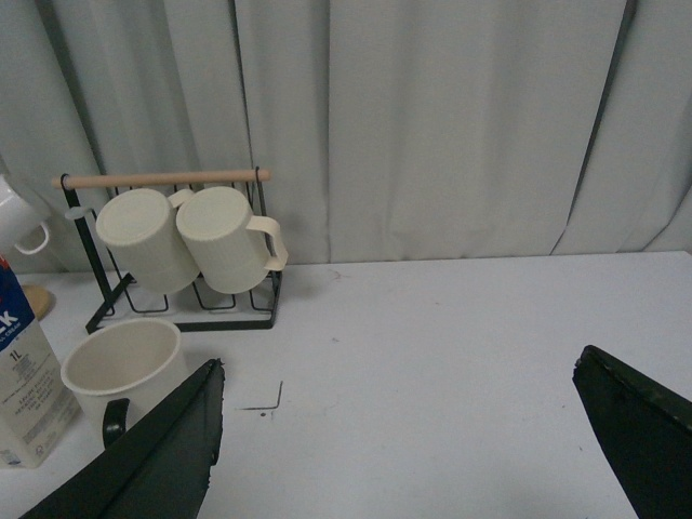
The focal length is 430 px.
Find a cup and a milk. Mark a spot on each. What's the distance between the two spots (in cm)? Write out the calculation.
Cup: at (222, 233), depth ≈ 42.0 cm
Milk: at (37, 406), depth ≈ 36.4 cm
Difference across the image ≈ 20.8 cm
Depth difference = 42.0 - 36.4 = 5.6 cm
Total distance = sqrt(difference across the image^2 + depth difference^2) = sqrt(20.8^2 + 5.6^2) = 21.5 cm
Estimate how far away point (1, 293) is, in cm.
32.4
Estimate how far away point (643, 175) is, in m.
0.563
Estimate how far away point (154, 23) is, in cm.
46.1
